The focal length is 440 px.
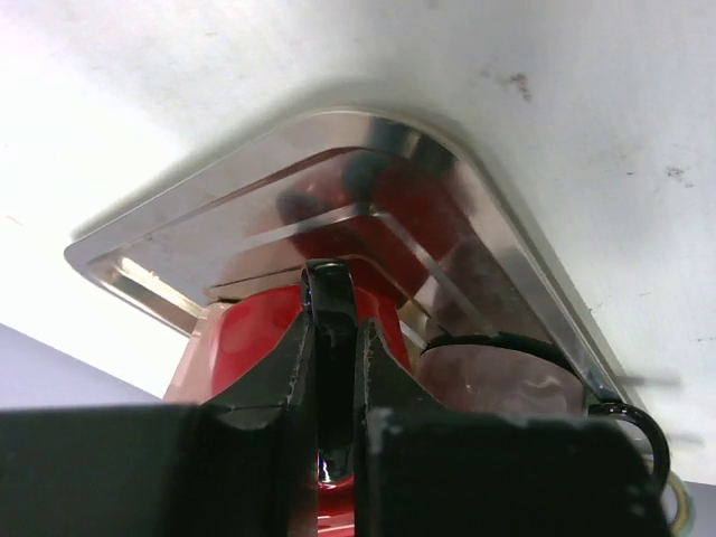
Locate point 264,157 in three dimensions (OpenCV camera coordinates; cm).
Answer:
(-3.1, -3.9, 14.7)

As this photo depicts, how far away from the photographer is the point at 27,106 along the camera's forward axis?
0.544ft

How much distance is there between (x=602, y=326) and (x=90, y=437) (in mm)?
191

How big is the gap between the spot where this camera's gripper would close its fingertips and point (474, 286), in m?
0.06

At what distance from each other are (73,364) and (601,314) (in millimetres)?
659

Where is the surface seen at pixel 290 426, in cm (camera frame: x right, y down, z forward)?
(-1.1, 2.6, 7.5)

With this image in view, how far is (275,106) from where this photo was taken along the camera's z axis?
0.13 metres

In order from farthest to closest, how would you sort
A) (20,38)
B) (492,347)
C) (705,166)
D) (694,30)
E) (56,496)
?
(492,347) → (20,38) → (705,166) → (694,30) → (56,496)

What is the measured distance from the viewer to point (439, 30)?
0.325ft

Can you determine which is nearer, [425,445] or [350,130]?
[425,445]

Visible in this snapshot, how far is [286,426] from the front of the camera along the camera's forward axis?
73mm

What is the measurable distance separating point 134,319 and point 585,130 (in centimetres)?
36.2

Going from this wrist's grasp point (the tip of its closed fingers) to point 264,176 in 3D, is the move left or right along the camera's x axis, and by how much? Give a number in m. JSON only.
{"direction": "left", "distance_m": 0.027}

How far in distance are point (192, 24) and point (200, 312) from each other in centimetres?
21.5

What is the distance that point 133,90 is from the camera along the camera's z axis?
14.2 centimetres

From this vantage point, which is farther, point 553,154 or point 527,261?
point 527,261

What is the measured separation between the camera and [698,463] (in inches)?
11.08

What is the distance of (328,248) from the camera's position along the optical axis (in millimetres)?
187

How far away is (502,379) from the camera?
0.21m

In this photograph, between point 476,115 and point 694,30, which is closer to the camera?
point 694,30

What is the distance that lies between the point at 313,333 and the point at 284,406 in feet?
0.15

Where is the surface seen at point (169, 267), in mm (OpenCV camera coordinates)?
(-107, -3, 251)

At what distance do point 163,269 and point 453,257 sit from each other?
0.17 metres

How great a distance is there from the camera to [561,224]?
0.455 ft

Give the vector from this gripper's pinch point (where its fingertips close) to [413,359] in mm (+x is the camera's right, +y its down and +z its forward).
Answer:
(37, 31, 95)

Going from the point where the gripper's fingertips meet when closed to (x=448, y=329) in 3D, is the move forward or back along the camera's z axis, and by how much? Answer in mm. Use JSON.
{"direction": "forward", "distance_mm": 68}

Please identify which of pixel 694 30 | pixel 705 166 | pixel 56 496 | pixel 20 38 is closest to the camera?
pixel 56 496
